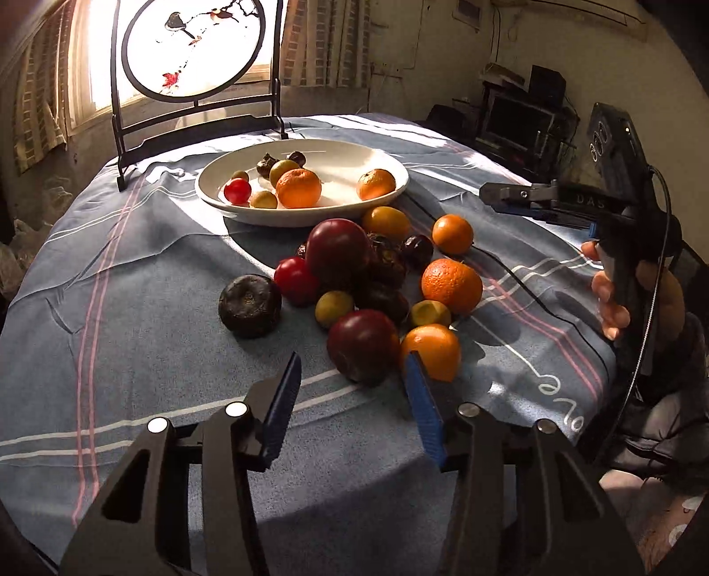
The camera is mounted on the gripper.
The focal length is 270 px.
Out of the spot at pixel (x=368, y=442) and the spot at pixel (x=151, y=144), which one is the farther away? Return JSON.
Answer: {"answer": "spot at pixel (x=151, y=144)"}
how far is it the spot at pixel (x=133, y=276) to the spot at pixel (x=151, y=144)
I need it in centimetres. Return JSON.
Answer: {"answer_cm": 39.5}
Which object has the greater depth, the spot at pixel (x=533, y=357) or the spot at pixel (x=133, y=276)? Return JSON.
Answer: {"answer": "spot at pixel (x=133, y=276)"}
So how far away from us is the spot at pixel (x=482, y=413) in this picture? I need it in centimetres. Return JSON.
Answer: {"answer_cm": 7.0}
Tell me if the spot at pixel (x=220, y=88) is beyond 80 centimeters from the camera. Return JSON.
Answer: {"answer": false}
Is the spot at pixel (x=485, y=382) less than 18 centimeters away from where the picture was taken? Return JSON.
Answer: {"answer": true}
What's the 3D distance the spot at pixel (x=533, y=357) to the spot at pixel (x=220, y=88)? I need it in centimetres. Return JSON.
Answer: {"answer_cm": 64.5}
